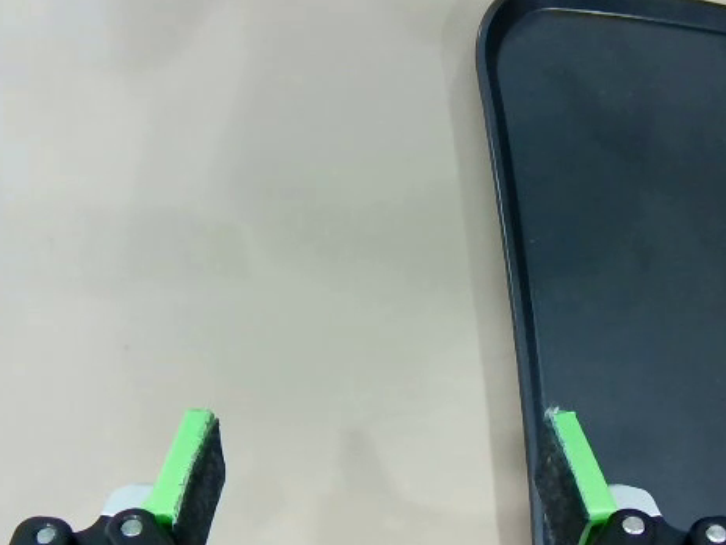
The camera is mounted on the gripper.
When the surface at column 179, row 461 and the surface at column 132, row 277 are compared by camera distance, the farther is the surface at column 132, row 277.
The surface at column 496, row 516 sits 9.8 inches from the camera.
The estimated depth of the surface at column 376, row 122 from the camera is 10.6 inches.
